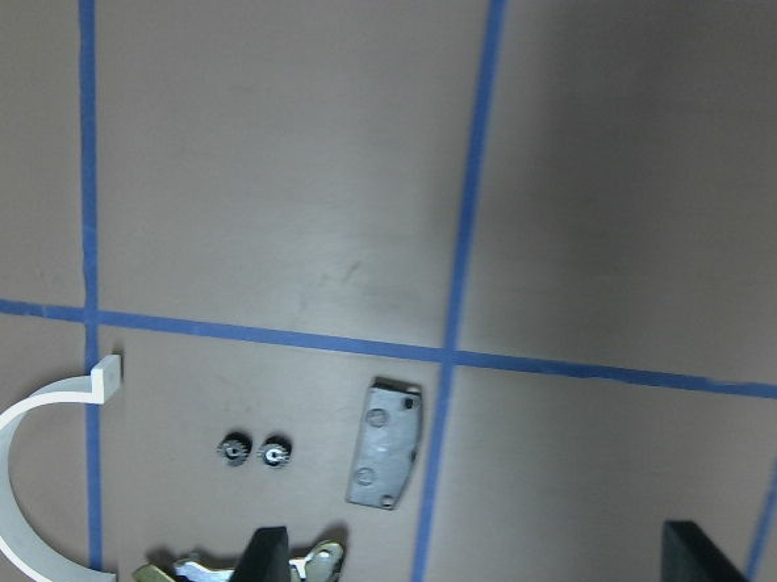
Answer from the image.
[request] How far do the fingertips need to slide left or right to match up with the small black toothed bearing gear at pixel x=234, y=447 (centimetres)? Number only. Use signs: + is right.
[reply] -15
